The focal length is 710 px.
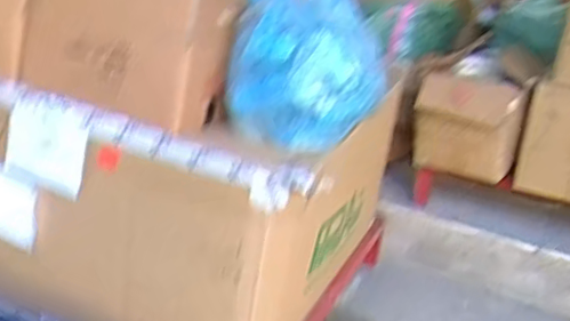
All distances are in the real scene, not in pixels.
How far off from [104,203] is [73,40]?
34.7 centimetres

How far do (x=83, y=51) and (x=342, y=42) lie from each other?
529 millimetres

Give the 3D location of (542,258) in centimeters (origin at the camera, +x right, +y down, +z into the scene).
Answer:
(80.6, 30.8, 226.8)

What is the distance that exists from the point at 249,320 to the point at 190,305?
0.433ft

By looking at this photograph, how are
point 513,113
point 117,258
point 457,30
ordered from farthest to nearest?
1. point 457,30
2. point 513,113
3. point 117,258

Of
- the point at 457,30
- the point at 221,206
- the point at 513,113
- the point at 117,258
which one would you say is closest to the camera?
the point at 221,206

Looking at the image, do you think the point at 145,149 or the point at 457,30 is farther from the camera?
the point at 457,30

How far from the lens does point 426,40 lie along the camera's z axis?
2.401m

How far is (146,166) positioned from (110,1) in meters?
0.334

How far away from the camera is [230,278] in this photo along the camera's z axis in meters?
1.452

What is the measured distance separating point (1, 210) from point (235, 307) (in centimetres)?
58.7

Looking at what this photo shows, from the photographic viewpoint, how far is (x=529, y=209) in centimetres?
252.7

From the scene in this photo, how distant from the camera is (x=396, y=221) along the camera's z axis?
236.9 cm

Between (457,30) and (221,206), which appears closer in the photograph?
(221,206)

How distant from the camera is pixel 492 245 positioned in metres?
2.328

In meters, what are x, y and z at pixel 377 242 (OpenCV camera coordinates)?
(0.306, 0.272, 2.372)

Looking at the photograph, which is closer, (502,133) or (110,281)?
(110,281)

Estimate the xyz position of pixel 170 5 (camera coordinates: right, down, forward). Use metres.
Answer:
(-0.218, -0.296, 1.352)

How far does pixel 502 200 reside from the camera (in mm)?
2516

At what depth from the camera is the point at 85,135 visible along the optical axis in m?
1.468

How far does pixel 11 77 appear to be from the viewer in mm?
1536

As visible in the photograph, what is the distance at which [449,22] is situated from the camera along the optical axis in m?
2.396

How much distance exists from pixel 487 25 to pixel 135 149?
1630 millimetres
